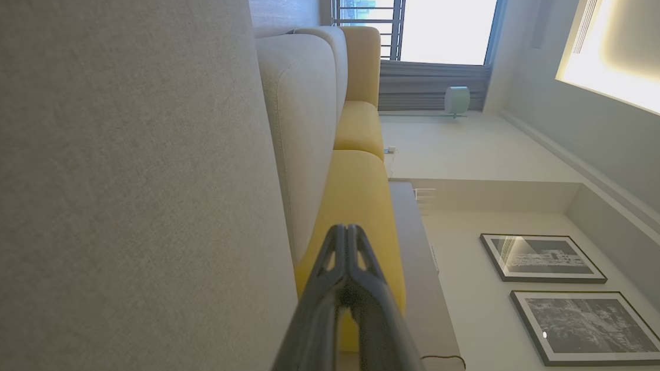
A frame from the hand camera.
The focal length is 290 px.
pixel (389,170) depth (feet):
7.4
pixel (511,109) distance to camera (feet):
11.5
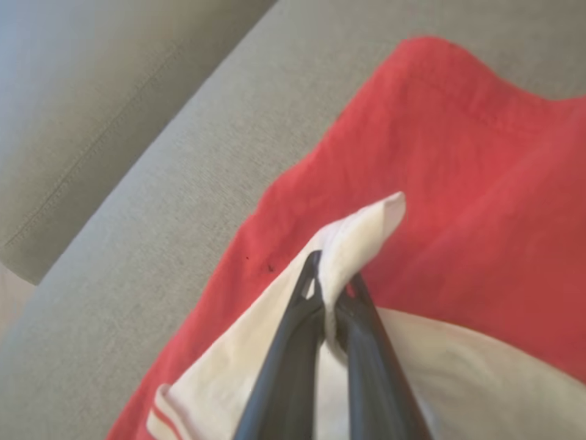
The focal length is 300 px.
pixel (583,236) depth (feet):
0.3
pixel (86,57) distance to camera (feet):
1.3
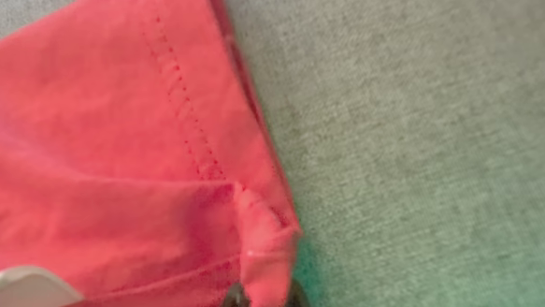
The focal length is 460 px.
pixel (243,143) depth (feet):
0.3
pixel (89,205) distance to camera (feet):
0.3
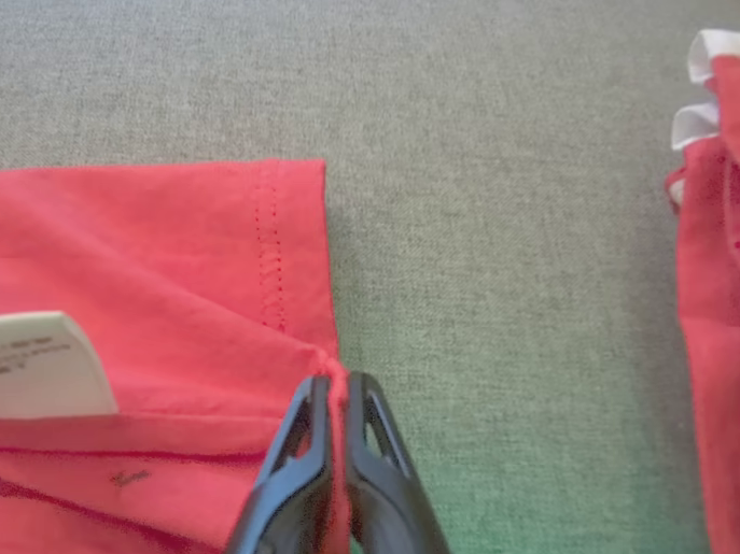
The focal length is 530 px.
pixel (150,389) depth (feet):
0.3
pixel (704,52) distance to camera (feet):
0.5
